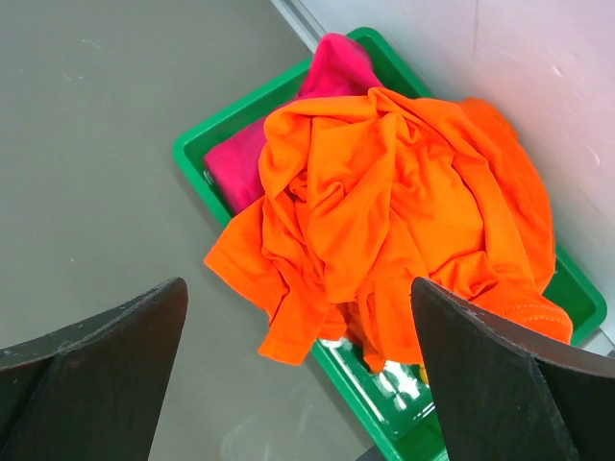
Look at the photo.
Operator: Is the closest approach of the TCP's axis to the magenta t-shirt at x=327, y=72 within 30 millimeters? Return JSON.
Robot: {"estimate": false}
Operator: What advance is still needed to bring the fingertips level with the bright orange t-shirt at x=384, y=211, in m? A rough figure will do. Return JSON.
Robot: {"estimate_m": 0.10}
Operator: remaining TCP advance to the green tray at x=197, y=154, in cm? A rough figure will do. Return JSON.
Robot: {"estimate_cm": 22}
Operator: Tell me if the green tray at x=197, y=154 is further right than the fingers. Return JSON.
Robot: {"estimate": false}
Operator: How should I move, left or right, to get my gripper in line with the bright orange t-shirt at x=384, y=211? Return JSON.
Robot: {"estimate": "right"}
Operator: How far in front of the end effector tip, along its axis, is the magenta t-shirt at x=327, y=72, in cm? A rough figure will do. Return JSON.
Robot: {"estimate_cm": 29}
